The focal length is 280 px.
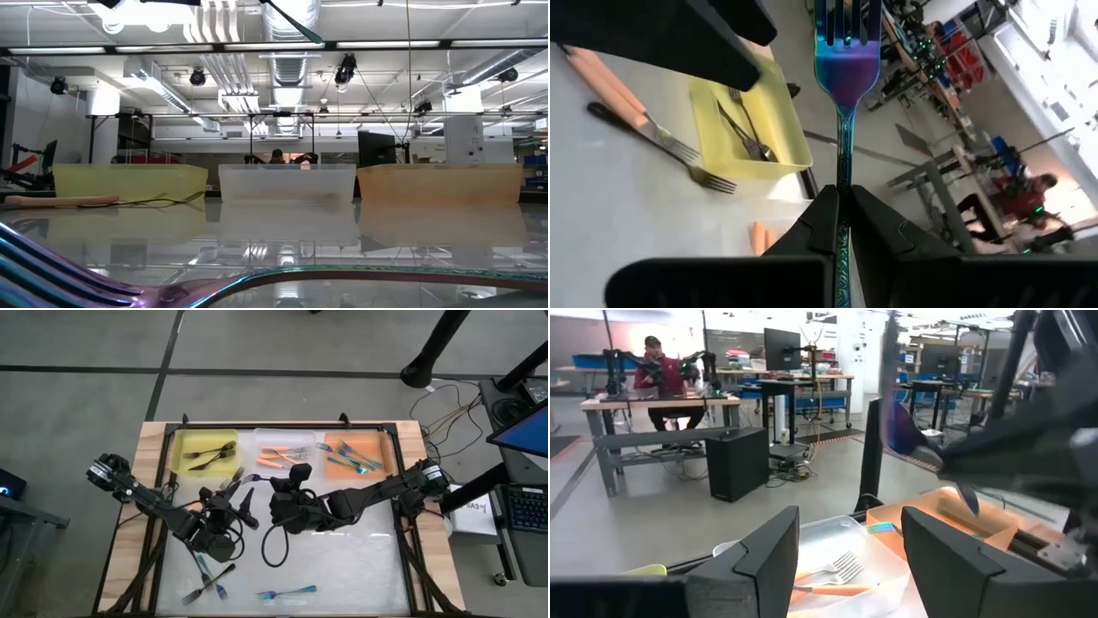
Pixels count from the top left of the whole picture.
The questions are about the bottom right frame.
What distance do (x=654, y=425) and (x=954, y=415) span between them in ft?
14.976

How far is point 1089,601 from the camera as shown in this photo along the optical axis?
3.8 centimetres

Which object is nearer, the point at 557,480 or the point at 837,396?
the point at 557,480

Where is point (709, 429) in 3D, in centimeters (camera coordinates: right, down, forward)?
(-110.2, -33.0, 271.9)

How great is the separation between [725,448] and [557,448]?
308.5cm

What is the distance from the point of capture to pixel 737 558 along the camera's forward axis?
2.53 inches

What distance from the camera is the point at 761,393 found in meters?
3.392

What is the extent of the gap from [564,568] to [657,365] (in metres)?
1.906

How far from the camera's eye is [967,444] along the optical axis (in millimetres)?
150

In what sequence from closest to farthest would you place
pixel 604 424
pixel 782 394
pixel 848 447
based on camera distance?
1. pixel 604 424
2. pixel 782 394
3. pixel 848 447

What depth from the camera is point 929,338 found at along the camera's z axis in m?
4.523

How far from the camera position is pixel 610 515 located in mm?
2278

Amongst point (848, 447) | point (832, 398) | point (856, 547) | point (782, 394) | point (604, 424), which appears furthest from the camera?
point (832, 398)

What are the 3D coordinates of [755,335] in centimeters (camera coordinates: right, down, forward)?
(-122.7, -228.5, 507.8)

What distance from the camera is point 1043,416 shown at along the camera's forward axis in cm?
13.3

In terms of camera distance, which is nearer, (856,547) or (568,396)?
(856,547)

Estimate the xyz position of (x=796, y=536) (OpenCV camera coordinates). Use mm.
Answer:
(-9, 24, 95)

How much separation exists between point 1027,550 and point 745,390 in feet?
10.829

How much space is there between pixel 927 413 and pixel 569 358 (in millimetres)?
5882

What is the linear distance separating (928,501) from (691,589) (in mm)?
706

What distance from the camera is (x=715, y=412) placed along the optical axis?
3.316m

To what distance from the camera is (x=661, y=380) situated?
108.98 inches

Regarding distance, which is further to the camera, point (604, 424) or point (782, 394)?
point (782, 394)
